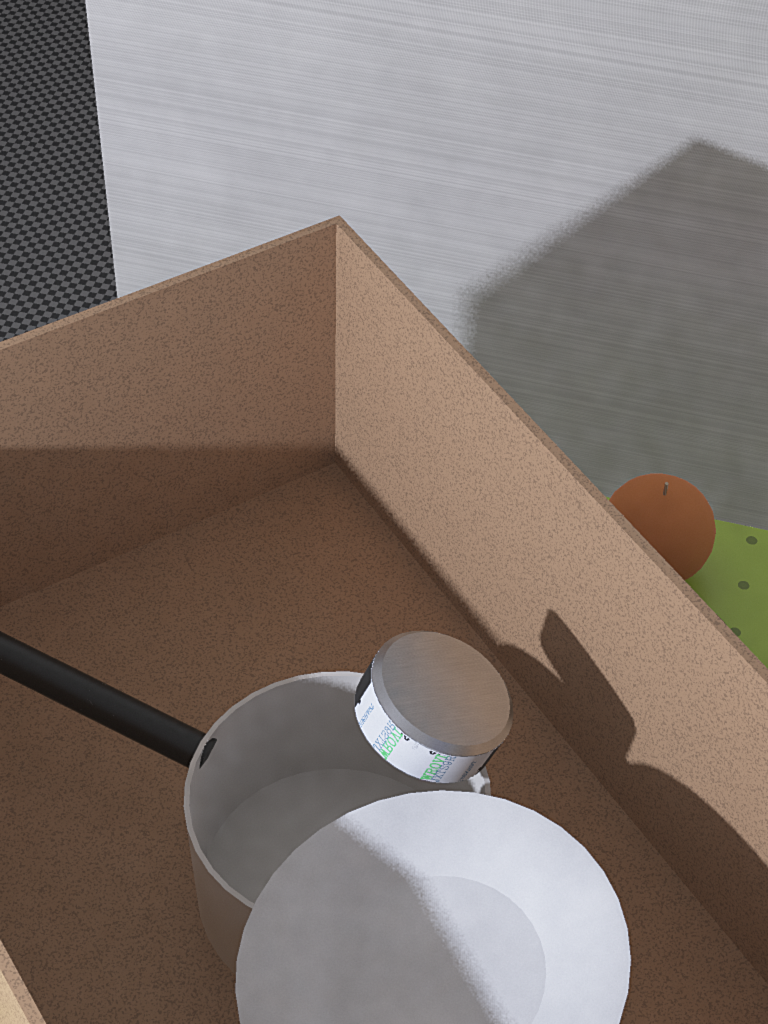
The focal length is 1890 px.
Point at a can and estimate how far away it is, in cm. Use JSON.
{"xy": [433, 707], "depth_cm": 102.7}
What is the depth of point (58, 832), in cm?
113.5
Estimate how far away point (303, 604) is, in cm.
125.8
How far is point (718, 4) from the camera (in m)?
1.39
